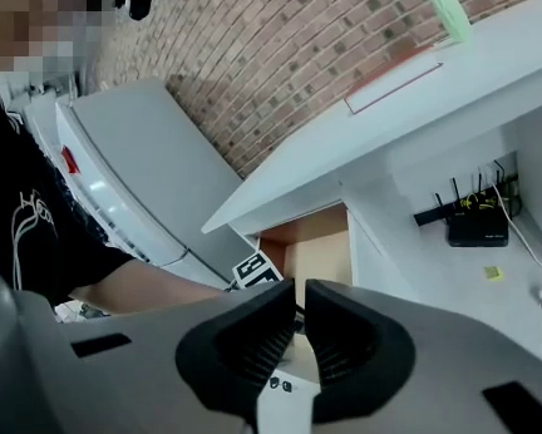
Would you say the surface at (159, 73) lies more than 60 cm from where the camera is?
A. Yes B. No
A
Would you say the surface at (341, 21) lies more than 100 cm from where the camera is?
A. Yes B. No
B
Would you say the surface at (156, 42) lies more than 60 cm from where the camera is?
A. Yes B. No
A
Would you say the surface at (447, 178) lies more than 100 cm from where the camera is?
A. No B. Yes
A
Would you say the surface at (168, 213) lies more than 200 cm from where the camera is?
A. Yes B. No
B
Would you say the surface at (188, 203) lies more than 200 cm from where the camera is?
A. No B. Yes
A
